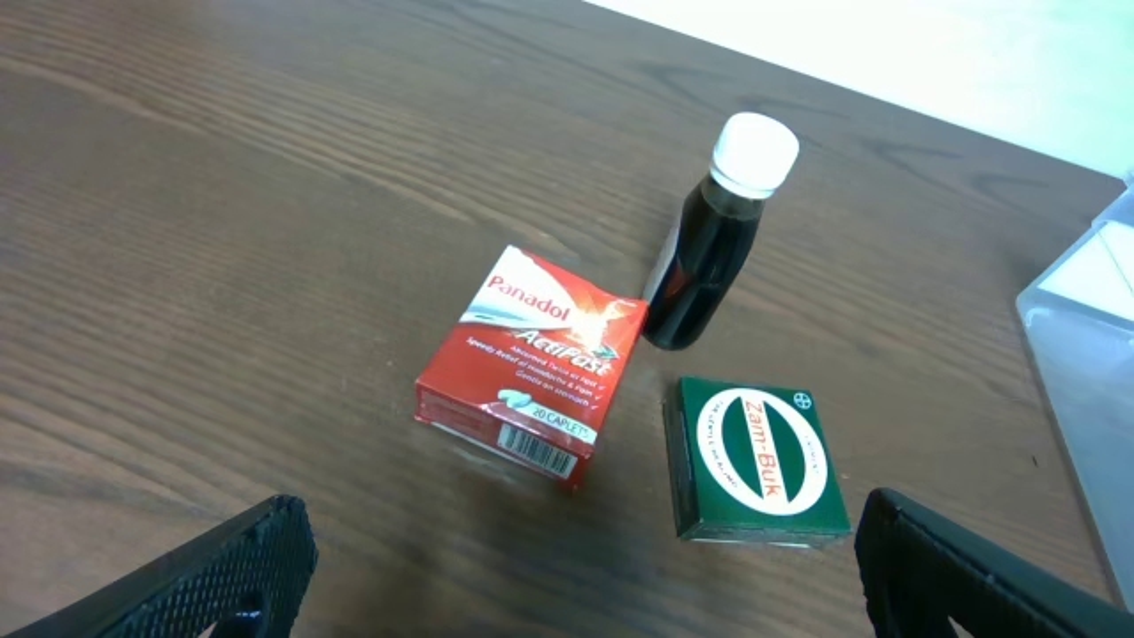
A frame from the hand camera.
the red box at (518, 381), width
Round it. 7 cm
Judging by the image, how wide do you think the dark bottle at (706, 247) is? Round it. 3 cm
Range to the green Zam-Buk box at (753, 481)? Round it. 22 cm
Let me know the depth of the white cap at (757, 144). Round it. 22 cm
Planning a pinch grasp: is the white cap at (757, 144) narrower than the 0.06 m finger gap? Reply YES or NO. YES
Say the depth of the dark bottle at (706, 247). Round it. 24 cm
